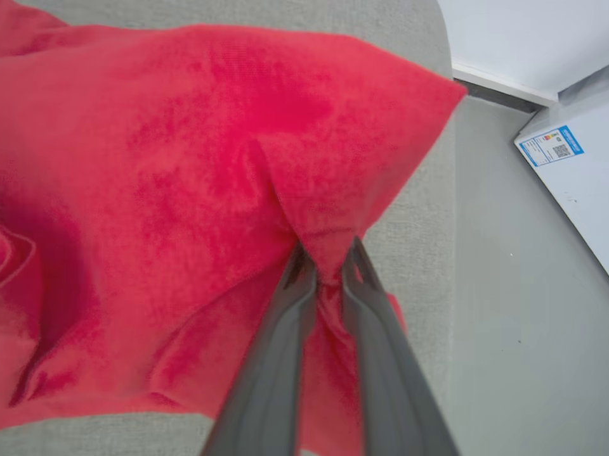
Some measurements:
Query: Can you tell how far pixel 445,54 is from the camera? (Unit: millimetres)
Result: 244
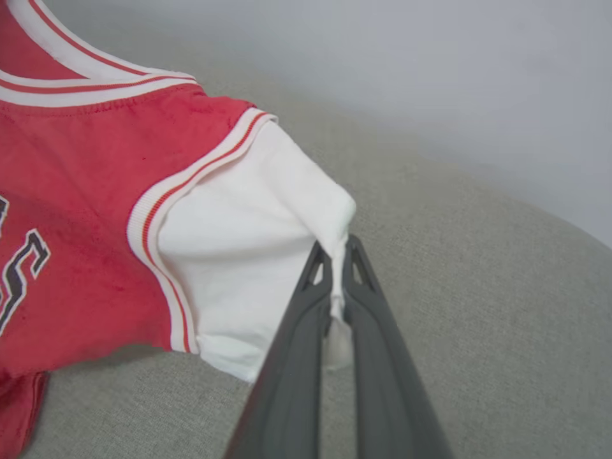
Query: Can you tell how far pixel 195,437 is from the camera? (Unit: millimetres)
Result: 197
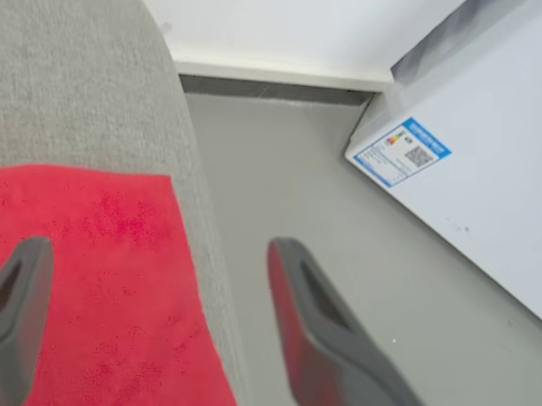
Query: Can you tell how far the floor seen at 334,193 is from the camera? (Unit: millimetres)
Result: 874
